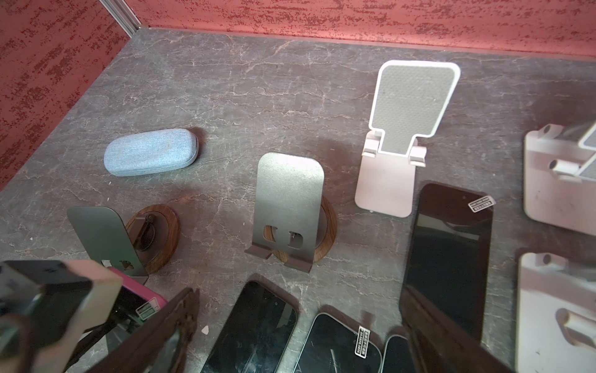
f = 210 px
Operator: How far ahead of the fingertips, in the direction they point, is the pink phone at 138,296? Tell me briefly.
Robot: 4.6 cm.
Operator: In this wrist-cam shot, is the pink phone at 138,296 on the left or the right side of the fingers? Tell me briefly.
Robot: It's left for the pink phone at 138,296.
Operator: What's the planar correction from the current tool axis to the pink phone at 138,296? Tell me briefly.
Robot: You'd move 11.8 cm to the left and 5.9 cm down.
